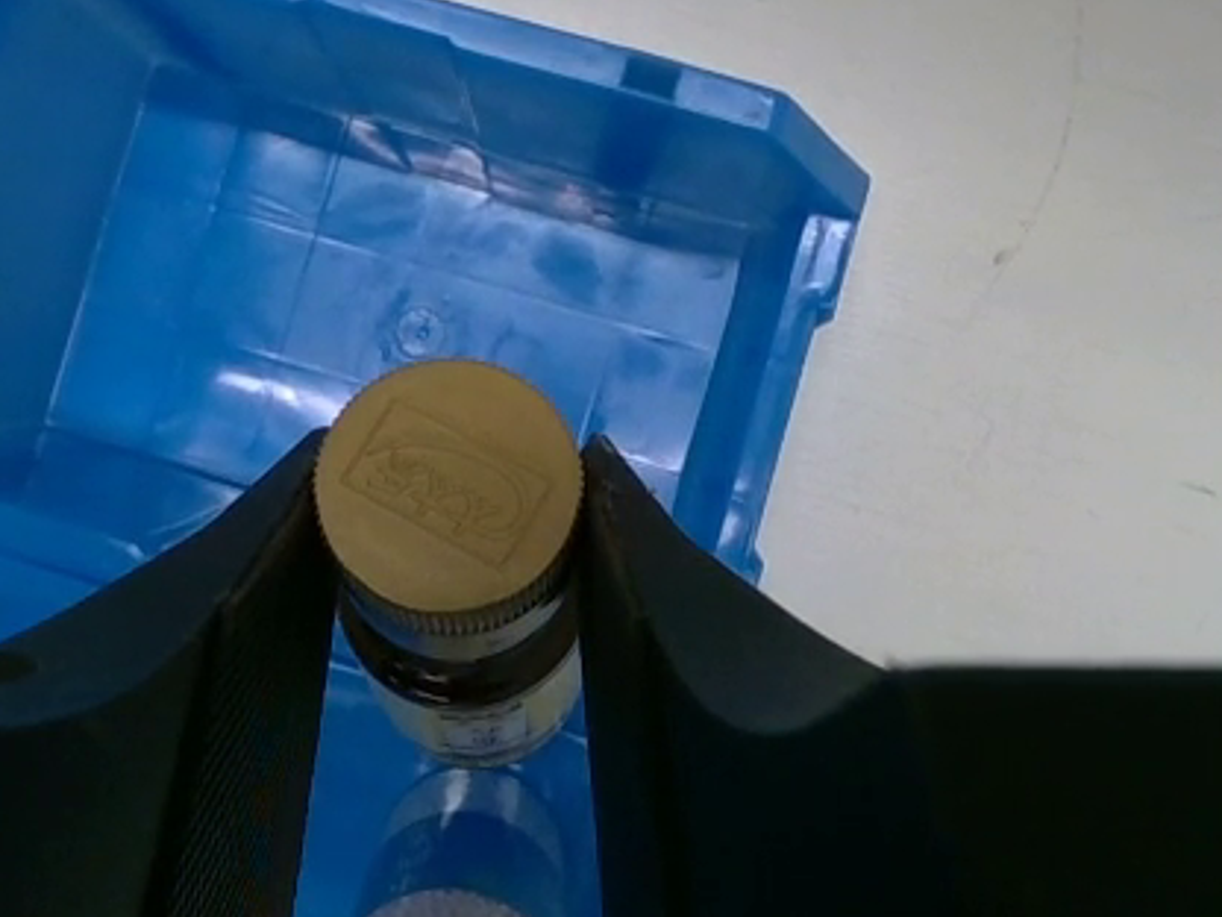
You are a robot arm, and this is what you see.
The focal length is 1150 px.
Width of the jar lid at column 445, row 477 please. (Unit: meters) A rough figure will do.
0.03 meters
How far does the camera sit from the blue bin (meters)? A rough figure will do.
0.38 meters
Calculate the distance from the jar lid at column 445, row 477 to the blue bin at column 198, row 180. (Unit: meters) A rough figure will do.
0.28 meters
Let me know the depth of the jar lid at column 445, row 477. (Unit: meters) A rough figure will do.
0.12 meters
